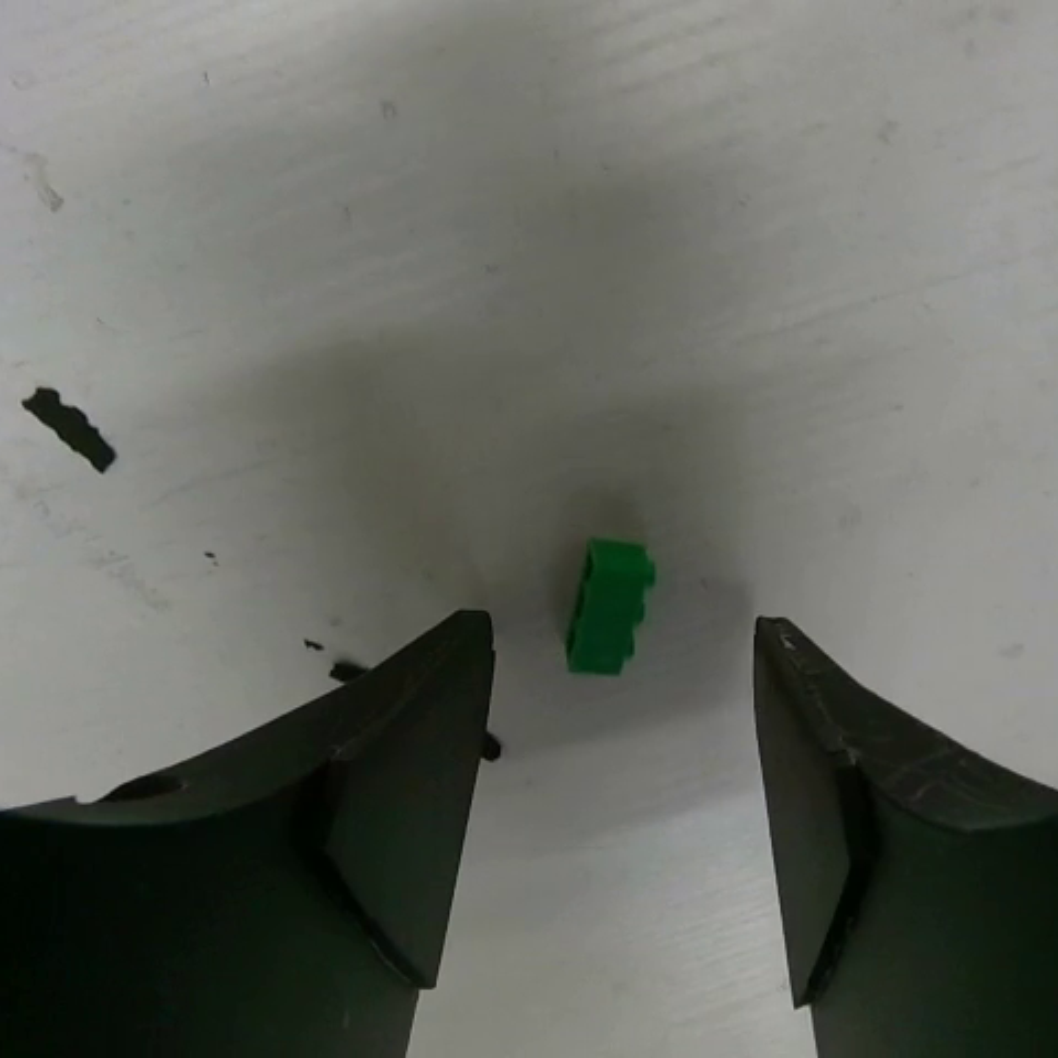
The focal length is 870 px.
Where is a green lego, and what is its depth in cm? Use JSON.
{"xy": [618, 571], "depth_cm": 14.5}
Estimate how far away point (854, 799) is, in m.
0.076
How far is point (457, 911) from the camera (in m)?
0.197
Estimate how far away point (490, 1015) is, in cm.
22.2
